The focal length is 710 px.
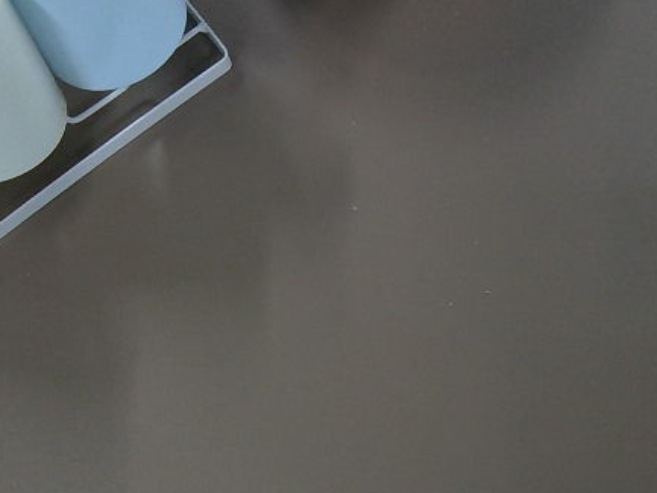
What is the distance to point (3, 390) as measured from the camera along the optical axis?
0.398m

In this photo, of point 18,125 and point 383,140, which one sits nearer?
point 18,125

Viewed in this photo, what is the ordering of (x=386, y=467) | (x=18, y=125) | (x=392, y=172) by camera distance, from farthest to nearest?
1. (x=392, y=172)
2. (x=386, y=467)
3. (x=18, y=125)

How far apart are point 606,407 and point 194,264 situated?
9.65 inches

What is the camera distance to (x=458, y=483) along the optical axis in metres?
0.381

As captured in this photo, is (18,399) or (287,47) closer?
(18,399)

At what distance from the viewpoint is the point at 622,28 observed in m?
0.432

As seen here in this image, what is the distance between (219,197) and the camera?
417 millimetres

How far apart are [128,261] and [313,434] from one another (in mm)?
146

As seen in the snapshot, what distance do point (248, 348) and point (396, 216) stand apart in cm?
11.5

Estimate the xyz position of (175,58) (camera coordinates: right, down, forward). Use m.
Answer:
(-0.092, -0.113, 0.431)

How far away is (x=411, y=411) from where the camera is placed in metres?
0.389

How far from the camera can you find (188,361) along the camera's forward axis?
39.8cm

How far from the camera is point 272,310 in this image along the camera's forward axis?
1.321 ft

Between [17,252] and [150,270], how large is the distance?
80 millimetres

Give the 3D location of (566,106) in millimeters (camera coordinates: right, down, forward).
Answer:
(142, -83, 422)

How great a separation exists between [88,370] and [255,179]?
0.477 ft

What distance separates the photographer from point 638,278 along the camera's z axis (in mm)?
401

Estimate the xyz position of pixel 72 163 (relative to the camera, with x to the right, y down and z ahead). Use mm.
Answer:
(-152, -49, 422)

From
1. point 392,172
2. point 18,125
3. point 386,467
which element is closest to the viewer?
point 18,125

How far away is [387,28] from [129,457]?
29.4cm

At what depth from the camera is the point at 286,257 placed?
0.409 meters

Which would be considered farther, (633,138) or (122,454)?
(633,138)
